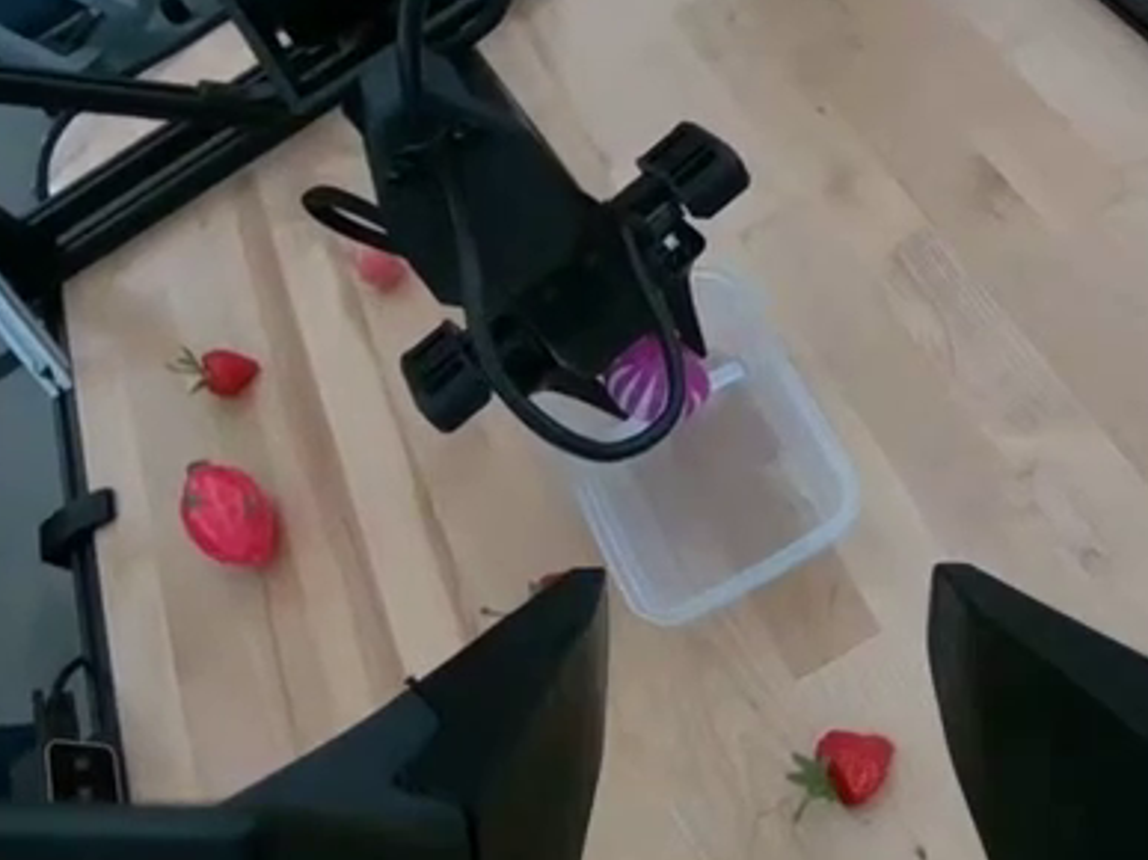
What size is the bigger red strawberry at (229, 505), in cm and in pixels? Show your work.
Physical span ~ 5.9 cm
Opposite edges: (229, 467), (229, 564)
Span in pixels = 564 - 467 = 97 px
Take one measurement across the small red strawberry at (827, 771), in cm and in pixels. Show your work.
Physical span ~ 4.9 cm
Opposite edges: (790, 778), (892, 761)
Span in pixels = sqrt((892 - 790)**2 + (778 - 761)**2) = 103 px
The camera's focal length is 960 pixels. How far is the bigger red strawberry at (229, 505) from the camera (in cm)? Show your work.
Depth = focal length * physical span / span in pixels = 960 * 5.9 / 97 = 58.4 cm
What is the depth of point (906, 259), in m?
0.53
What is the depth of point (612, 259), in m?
0.37
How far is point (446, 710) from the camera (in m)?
0.07
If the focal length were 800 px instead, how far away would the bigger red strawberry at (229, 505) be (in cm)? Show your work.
Depth = focal length * physical span / span in pixels = 800 * 5.9 / 97 = 48.7 cm
